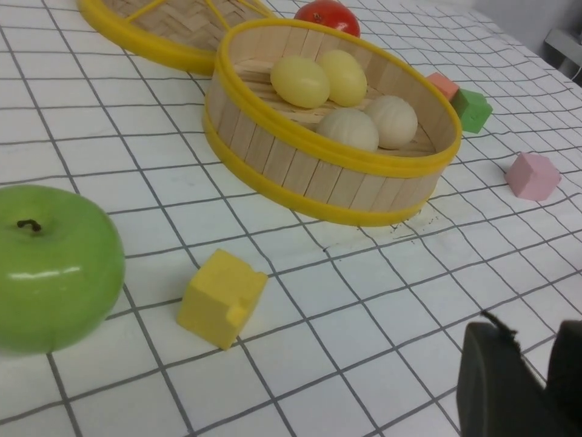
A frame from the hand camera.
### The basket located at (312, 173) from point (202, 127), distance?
117 millimeters.

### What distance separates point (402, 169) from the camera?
404 millimeters.

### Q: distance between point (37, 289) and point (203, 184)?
187 millimeters.

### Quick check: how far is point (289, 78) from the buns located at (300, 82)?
10 millimeters.

